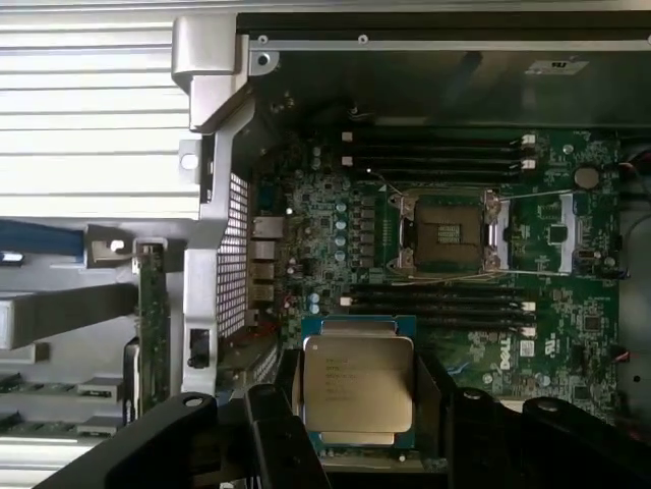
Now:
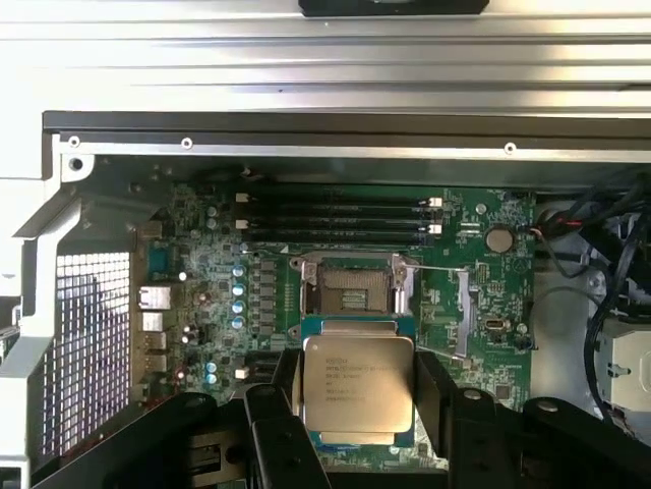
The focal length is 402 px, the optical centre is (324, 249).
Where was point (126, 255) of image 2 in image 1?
[246, 184]
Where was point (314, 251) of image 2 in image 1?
[412, 188]
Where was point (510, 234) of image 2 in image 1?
[596, 172]
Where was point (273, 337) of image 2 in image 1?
[371, 271]
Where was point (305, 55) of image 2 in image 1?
hidden
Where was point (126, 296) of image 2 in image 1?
[245, 223]
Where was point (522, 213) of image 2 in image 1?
[607, 153]
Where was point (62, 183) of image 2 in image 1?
[249, 77]
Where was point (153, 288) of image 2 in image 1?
[266, 218]
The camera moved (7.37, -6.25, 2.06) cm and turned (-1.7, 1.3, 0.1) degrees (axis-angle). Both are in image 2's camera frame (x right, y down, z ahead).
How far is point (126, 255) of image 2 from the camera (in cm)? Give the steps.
In image 1: (246, 184)
Lens distortion: small
Without the rotation = (246, 184) rotated by (1.7, -1.3, -0.1) degrees = (236, 172)
Parallax in x = 236 − 126 = 110 px
Pixels from centre = 236 − 324 = -88 px
Depth = (focal length × move right − pixels from centre × move ahead) ÷ parallax = (402 × 7.37 − (-88) × 2.06) ÷ 110 = (2962.74 − (-181.28)) ÷ 110 = 3144.02 ÷ 110 = 28.6 cm
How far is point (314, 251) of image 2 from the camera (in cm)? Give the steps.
In image 1: (412, 188)
Lens distortion: small
Without the rotation = (412, 188) rotated by (1.7, -1.3, -0.1) degrees = (403, 176)
Parallax in x = 403 − 314 = 89 px
Pixels from centre = 403 − 324 = 79 px
Depth = (focal length × move right − pixels from centre × move ahead) ÷ parallax = (402 × 7.37 − 79 × 2.06) ÷ 89 = (2962.74 − 162.74) ÷ 89 = 2800 ÷ 89 = 31.5 cm
